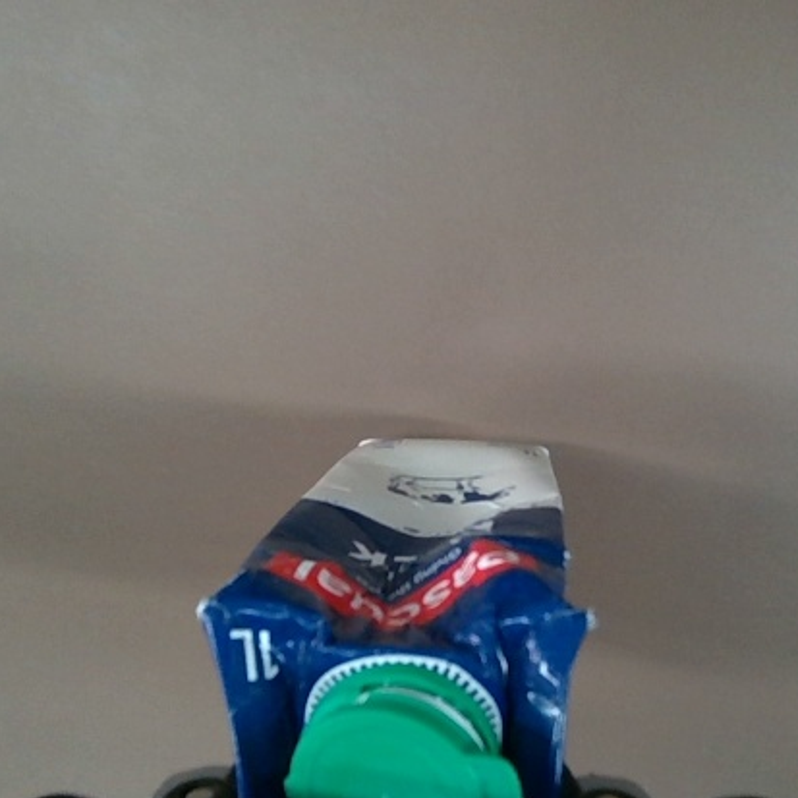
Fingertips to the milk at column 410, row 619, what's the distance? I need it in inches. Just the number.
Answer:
2.2
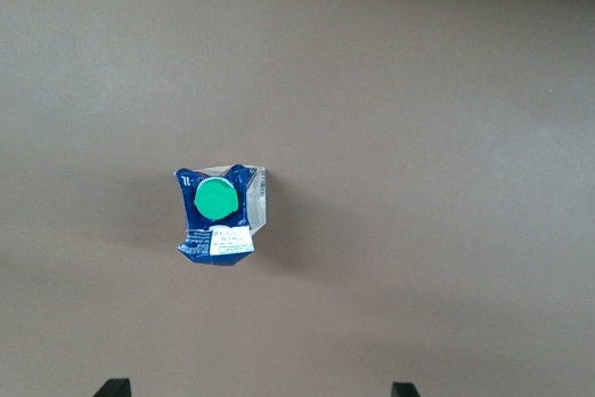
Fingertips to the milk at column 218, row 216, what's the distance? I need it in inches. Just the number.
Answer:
8.4
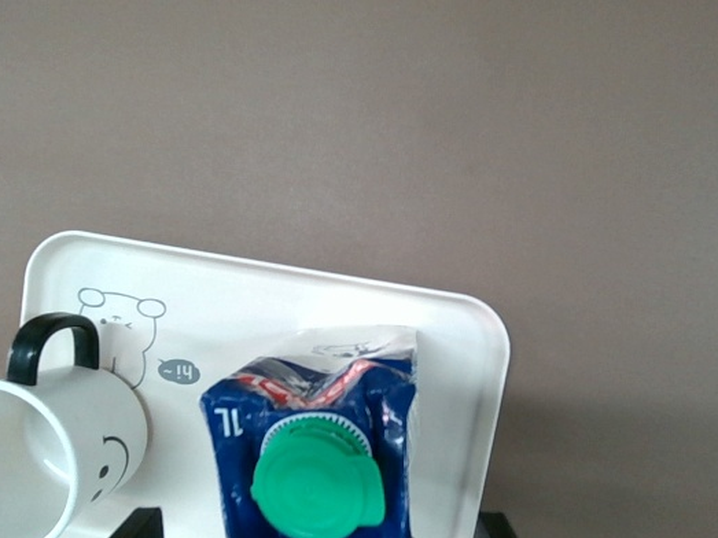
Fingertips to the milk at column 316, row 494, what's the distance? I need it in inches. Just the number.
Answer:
1.3
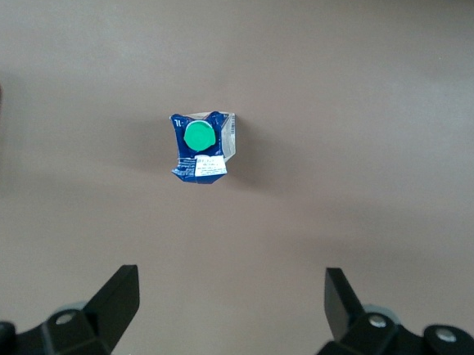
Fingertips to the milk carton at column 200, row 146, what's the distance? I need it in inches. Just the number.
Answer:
8.4
